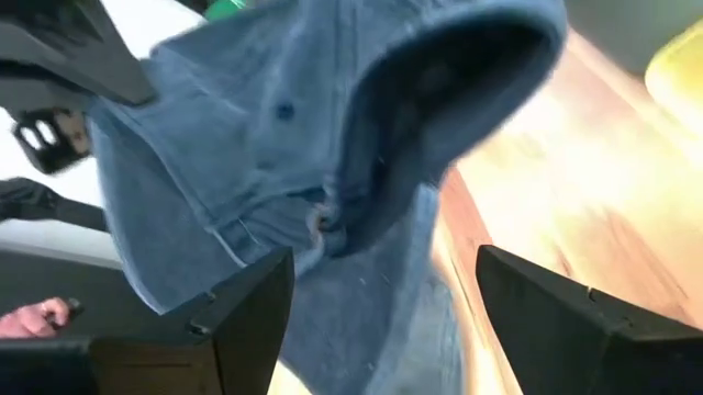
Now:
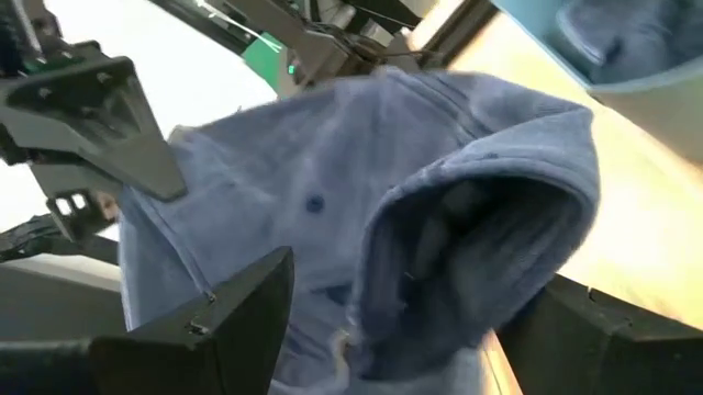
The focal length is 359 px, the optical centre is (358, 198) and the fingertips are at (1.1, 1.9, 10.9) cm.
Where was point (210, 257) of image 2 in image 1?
[187, 156]
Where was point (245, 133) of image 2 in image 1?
[213, 46]
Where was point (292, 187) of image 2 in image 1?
[263, 97]
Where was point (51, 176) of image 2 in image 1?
[15, 92]
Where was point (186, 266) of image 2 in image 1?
[164, 163]
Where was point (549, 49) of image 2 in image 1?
out of view
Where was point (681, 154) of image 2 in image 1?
[627, 69]
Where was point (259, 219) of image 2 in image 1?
[233, 128]
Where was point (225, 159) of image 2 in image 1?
[195, 74]
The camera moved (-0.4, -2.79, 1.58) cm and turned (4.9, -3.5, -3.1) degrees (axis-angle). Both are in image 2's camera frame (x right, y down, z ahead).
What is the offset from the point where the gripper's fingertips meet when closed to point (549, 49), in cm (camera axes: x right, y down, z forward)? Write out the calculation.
Same point in image 1: out of view, so can't triangulate
Depth ≈ 28.0 cm
Right of the camera ≈ 15.1 cm
Down from the camera ≈ -11.7 cm
From the fingertips = (right, down, depth) − fingertips = (15.1, -11.7, 28.0) − (1.1, 1.9, 10.9) = (14.0, -13.6, 17.1) cm
Between the fingers? no
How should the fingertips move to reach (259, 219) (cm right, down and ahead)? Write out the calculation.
Same point in image 1: (233, 128)
Lens distortion: small
Without the rotation = (233, 128) rotated by (-4.9, 3.5, 3.1) degrees = (262, 155)
Parallax in y = 155 − 219 = -64 px
Pixels from centre = 155 − 198 = -43 px
Depth = (focal length × move down − pixels from centre × move ahead) ÷ parallax = (359 × (-2.79) − (-43) × 1.58) ÷ (-64) = (-1001.61 − (-67.94)) ÷ (-64) = -933.67 ÷ (-64) = 14.6 cm
Right of the camera = (x − centre x) × depth ÷ focal length = (259 − 358) × 14.6 ÷ 359 = -4.0 cm
Down from the camera = (y − centre y) × depth ÷ focal length = (219 − 198) × 14.6 ÷ 359 = 0.9 cm
From the fingertips = (right, down, depth) − fingertips = (-4.0, 0.9, 14.6) − (1.1, 1.9, 10.9) = (-5.1, -1.0, 3.7) cm
Between the fingers? no
